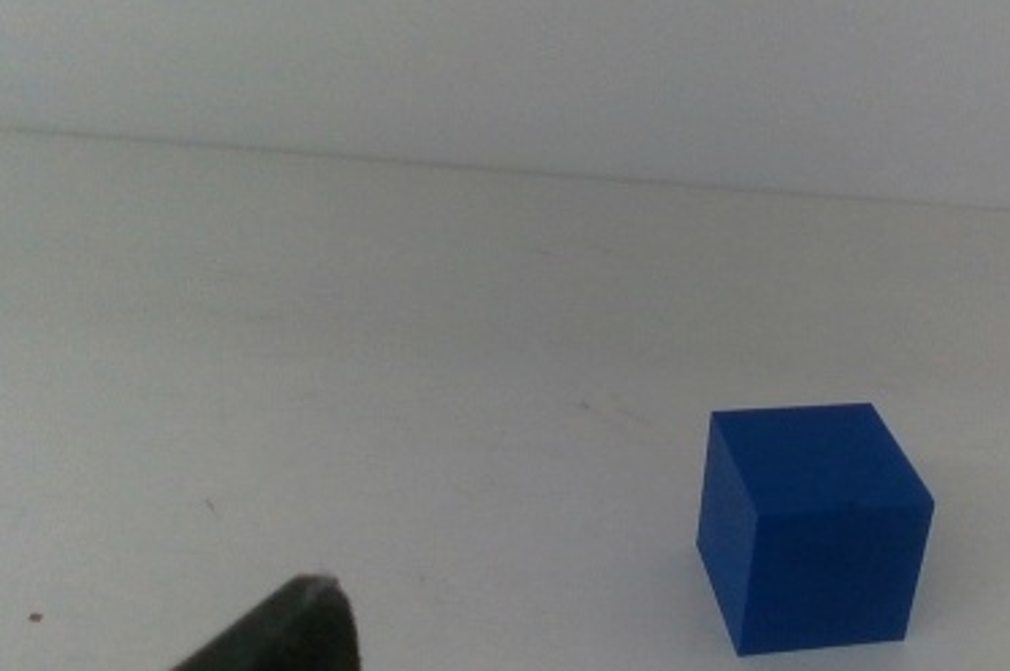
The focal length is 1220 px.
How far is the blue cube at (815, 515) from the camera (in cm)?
35.1
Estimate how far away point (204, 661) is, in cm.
9.5
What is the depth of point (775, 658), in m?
0.348
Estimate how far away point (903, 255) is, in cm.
60.1
